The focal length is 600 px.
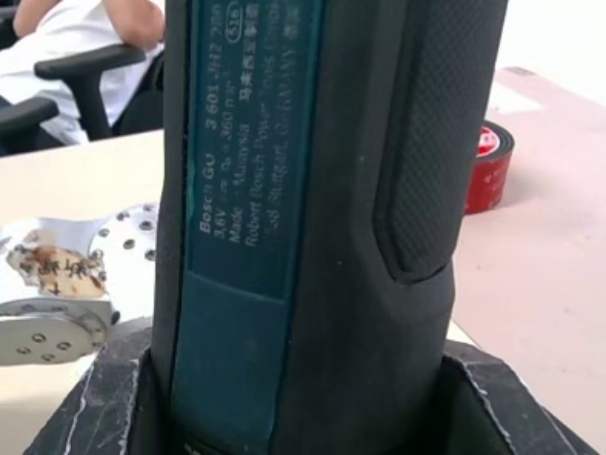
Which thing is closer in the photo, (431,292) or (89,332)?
(431,292)

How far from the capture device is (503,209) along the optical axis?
1.740ft

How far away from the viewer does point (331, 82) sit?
58 millimetres

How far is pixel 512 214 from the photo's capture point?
1.723 feet

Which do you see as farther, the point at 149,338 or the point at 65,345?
the point at 65,345

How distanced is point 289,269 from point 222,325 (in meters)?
0.011

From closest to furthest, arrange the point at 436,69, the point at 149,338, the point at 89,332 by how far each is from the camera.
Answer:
the point at 436,69, the point at 149,338, the point at 89,332

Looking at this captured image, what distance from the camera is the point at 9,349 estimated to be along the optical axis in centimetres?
23.4

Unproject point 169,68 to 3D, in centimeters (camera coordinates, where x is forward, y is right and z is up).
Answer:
(6.4, -1.4, 1.7)

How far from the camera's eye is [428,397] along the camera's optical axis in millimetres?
77

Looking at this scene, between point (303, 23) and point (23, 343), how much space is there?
8.65 inches

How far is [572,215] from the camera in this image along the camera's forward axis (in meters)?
0.523

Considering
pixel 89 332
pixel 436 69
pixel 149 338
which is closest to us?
pixel 436 69

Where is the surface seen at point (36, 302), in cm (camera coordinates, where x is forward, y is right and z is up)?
(22.4, -10.3, -2.9)

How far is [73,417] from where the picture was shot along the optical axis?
6.5cm

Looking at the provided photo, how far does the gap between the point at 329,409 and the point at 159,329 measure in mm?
23

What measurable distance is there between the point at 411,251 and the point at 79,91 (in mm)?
1293

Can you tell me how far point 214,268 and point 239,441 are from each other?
0.021 m

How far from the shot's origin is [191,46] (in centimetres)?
6.2

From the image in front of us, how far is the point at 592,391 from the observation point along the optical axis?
13.92 inches

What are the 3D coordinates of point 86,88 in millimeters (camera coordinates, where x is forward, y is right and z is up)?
(1240, -447, 289)

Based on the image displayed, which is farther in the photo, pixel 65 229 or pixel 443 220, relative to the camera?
pixel 65 229
